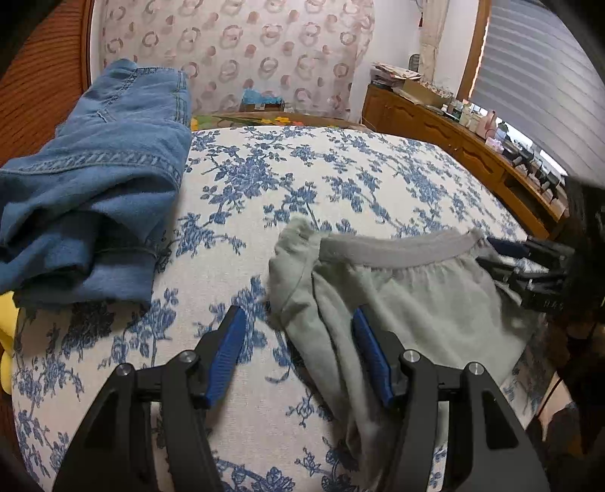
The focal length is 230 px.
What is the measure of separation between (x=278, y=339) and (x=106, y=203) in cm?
11.7

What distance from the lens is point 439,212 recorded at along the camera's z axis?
0.235 meters

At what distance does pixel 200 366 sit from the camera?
7.0cm

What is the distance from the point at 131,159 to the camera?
9.7 cm

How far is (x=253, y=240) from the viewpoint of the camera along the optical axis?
164mm

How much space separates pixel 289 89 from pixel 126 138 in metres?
1.980

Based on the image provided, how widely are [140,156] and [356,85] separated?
7.441 ft

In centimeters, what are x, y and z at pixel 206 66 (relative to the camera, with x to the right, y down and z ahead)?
(-72.9, -143.2, 125.6)

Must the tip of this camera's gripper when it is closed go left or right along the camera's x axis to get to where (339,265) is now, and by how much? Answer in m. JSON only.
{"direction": "right", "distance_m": 0.021}

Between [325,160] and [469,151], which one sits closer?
[325,160]

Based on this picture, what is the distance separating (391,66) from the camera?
1465 mm

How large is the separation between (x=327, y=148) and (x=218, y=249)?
214 mm

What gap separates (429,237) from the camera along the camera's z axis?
0.167 metres

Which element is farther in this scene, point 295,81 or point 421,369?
point 295,81

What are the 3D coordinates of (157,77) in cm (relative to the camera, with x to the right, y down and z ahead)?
(-16.8, -20.5, 17.4)

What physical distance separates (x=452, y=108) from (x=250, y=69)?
5.313 feet

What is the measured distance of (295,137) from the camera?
29.8 cm

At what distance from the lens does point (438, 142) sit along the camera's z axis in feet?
4.047

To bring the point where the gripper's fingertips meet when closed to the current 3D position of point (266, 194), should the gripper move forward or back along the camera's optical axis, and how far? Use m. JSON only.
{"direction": "forward", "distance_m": 0.071}

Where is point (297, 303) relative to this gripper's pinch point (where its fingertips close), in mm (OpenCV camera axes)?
(-1, -8, -14)

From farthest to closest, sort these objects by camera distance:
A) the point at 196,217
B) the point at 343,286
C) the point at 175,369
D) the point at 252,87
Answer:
the point at 252,87
the point at 196,217
the point at 343,286
the point at 175,369

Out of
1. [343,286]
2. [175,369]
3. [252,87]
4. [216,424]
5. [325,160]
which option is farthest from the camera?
[252,87]

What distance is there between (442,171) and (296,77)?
1.808 m

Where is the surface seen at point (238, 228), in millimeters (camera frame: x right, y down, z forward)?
(-46, -17, 170)

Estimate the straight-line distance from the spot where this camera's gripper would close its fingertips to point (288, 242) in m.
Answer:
0.040

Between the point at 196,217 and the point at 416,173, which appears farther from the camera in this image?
the point at 416,173

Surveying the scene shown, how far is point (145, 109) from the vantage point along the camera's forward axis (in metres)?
0.153
